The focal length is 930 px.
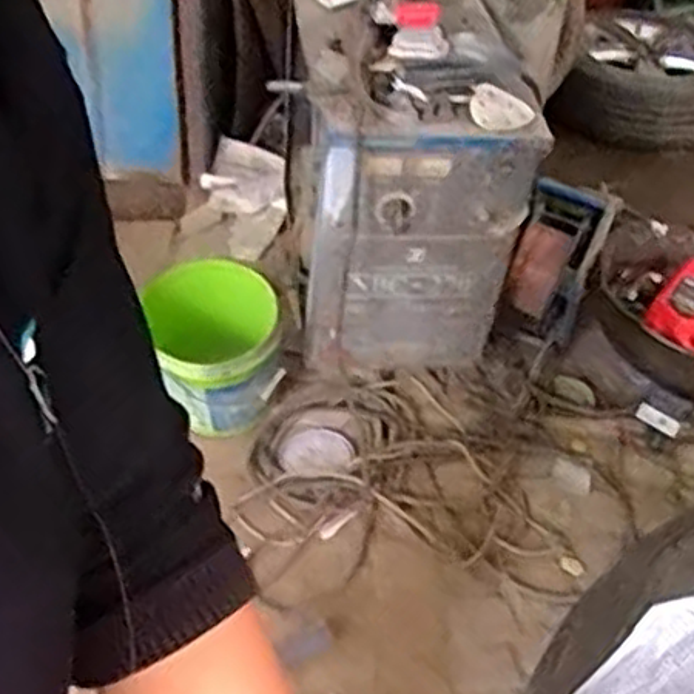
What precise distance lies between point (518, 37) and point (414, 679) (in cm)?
127.0

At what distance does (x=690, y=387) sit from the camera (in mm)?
1835

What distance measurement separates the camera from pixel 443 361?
6.229ft

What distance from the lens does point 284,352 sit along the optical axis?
191.5 cm

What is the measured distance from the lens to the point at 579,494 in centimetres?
175.4

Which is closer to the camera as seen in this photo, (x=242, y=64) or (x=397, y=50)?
(x=397, y=50)

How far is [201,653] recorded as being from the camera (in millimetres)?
414

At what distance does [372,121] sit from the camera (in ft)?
4.946

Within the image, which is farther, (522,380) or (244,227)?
(244,227)

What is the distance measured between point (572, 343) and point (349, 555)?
2.277 feet

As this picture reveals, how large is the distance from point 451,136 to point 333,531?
73.2 centimetres

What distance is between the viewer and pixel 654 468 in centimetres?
179.8

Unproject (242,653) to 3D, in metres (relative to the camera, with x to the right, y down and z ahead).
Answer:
(-0.047, 0.137, 0.417)

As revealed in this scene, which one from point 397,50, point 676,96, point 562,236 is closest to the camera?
point 397,50

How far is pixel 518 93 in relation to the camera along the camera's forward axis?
1.607 meters

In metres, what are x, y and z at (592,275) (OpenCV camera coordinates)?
(0.505, -0.147, 1.905)

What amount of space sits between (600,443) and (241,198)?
1.051 meters

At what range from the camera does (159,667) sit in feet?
1.339

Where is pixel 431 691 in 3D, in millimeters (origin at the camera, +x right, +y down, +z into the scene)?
(133, 547, 1467)

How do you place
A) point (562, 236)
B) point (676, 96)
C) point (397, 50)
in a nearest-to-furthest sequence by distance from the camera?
point (397, 50) < point (562, 236) < point (676, 96)

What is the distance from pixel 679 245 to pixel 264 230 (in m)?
0.975

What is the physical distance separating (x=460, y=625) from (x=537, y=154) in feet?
2.637

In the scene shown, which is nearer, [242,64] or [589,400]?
[589,400]
